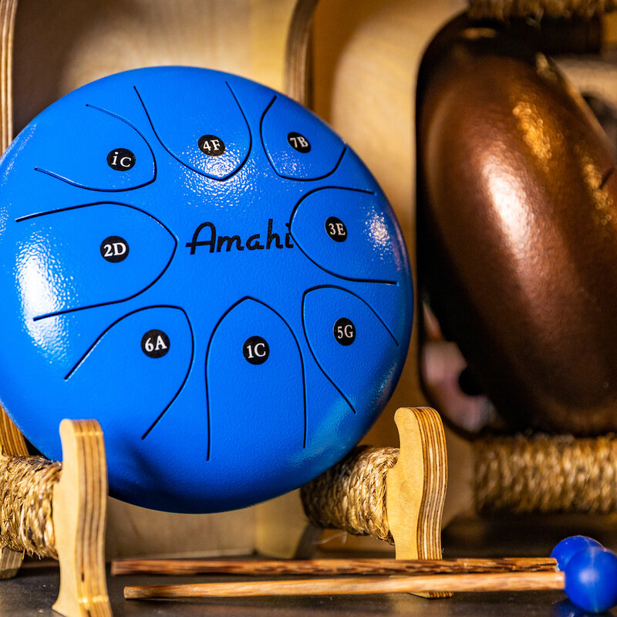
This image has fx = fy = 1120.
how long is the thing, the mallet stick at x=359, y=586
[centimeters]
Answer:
18.9 cm.
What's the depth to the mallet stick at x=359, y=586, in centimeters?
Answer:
48.6 cm.
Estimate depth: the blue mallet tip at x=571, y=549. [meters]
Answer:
0.529 m.
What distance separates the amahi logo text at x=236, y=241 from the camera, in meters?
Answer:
0.529 m.
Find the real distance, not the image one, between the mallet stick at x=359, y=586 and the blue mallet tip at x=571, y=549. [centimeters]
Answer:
11.1 cm.
